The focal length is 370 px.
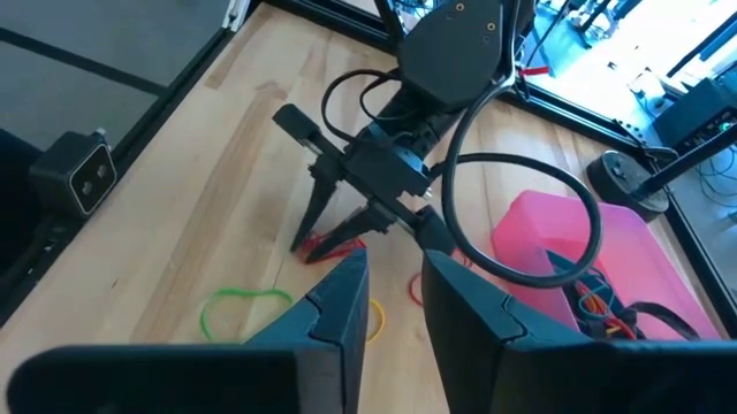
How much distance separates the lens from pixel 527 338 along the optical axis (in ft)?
0.20

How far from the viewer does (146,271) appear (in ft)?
0.92

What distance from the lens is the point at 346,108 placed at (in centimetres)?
48.7

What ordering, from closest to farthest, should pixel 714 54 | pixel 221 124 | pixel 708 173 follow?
pixel 221 124, pixel 708 173, pixel 714 54

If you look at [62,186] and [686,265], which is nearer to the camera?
[62,186]

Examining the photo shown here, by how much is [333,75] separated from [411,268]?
0.30m

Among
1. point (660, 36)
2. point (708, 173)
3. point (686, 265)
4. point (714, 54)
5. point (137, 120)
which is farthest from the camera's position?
point (660, 36)

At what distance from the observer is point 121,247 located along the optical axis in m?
0.28

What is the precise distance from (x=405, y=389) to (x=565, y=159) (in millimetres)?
486

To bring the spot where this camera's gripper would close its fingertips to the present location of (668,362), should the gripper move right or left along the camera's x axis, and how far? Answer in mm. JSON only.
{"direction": "right", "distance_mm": 18}

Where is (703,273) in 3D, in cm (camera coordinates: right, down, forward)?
(48.5, 9.7, 53.7)

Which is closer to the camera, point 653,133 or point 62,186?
point 62,186

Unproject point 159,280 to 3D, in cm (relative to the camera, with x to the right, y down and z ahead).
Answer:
(-15.7, 5.6, 28.1)

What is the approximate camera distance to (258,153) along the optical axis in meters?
0.39

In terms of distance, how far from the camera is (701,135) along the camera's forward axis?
2.92 metres

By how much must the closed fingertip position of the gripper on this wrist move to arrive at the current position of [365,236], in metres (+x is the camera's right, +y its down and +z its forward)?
(-0.012, 0.012, 0.267)

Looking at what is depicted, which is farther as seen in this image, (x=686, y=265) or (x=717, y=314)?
(x=686, y=265)

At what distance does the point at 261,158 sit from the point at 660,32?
4.78 m

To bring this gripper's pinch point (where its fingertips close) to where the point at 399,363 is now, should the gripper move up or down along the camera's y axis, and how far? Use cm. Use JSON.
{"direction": "down", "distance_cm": 11.2}

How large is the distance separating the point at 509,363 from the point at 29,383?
59 mm

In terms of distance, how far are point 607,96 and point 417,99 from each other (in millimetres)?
3746

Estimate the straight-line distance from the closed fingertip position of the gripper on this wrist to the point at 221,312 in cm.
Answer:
22.1

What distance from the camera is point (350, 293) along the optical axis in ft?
0.25

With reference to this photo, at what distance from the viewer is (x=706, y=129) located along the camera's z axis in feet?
9.49

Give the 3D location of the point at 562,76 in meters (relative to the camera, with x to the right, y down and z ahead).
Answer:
(1.649, -1.095, 3.153)

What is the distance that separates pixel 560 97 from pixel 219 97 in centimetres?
59.5

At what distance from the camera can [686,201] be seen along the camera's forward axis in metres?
2.64
